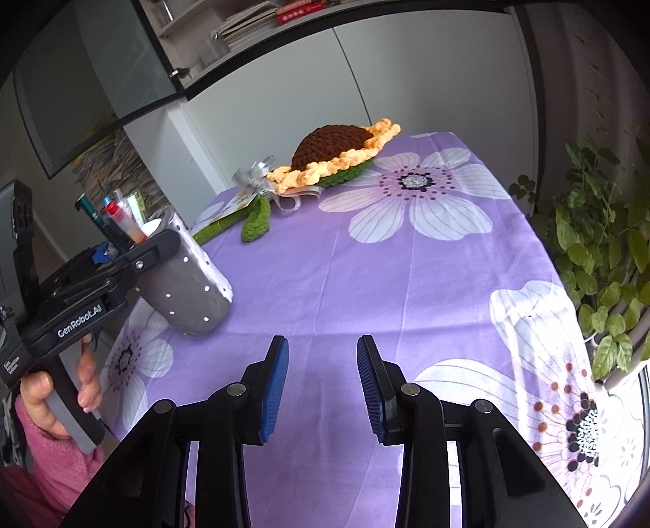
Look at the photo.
the spot at pixel <167, 229>/the spot at pixel <292, 182> farther from lens:
The spot at pixel <292, 182>
camera depth of the spot at pixel <115, 349>:
30.2 centimeters
depth to the spot at pixel <299, 216>:
34.0 centimeters
greater camera distance (the spot at pixel <442, 172>, the spot at pixel <398, 311>):
The spot at pixel <442, 172>
